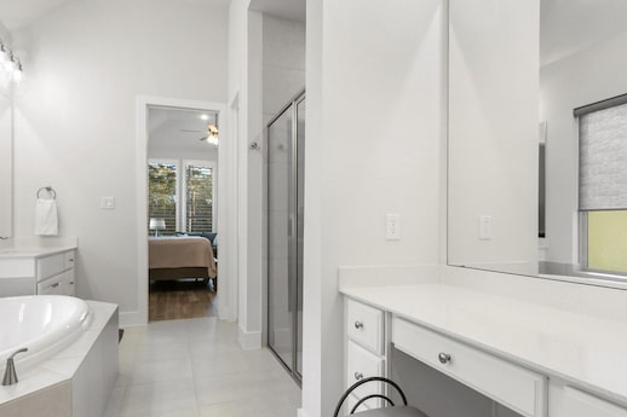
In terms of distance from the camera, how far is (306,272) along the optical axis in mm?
1688

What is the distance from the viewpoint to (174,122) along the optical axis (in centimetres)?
736

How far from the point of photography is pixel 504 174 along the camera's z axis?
1557 millimetres

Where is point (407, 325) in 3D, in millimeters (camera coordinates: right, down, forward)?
(296, 376, 1199)

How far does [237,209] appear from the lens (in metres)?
3.49

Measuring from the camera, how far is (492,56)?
5.41ft

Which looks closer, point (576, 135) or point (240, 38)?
point (576, 135)

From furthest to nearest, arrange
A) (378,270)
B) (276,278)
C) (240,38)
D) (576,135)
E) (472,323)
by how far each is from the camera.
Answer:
(240,38) > (276,278) > (378,270) > (576,135) > (472,323)

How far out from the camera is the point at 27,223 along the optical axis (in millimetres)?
3195

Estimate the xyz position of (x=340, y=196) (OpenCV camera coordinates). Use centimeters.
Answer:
(11, -5, 157)

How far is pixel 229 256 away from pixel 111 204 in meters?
1.22

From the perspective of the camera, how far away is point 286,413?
192 cm

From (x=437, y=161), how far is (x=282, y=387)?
5.20ft

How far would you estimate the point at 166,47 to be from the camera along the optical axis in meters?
3.66

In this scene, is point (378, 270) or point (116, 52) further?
point (116, 52)

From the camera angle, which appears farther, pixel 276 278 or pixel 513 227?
pixel 276 278

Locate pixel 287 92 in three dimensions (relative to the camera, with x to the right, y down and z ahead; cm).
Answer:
(-22, -94, 306)

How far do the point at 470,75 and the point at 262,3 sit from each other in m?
1.91

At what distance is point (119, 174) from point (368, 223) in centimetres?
285

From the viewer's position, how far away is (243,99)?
3.11 metres

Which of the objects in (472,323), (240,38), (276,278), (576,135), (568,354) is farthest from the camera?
(240,38)

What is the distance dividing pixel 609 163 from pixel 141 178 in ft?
11.4

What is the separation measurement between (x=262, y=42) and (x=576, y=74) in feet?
7.65
